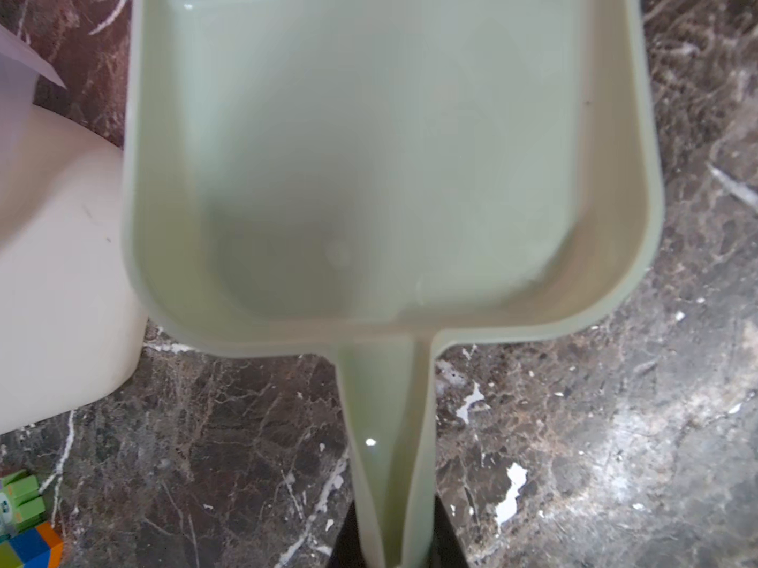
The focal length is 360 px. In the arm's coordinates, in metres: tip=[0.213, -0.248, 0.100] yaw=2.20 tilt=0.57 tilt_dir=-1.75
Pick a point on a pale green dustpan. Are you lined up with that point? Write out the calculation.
Pale green dustpan: at (394, 166)
Going straight down, the gripper lands at: (467, 410)
Gap right in the image ≈ -0.007 m
Gap up in the image ≈ 0.089 m
Image right, in the arm's axes = (cos(yaw), sin(yaw)) = (cos(2.20), sin(2.20)) = (-0.589, 0.808)
Image up, in the arm's axes = (-sin(yaw), cos(yaw)) = (-0.808, -0.589)
Move = gap right × image right + gap up × image up = -0.007 × (-0.589, 0.808) + 0.089 × (-0.808, -0.589) = (-0.068, -0.058) m
Goal = tip + move = (0.213, -0.248) + (-0.068, -0.058) = (0.145, -0.306) m
Length of the move = √((-0.068)² + (-0.058)²) = 0.089 m
Lined up (within 0.02 m)? 0.089 ≥ 0.02, so no
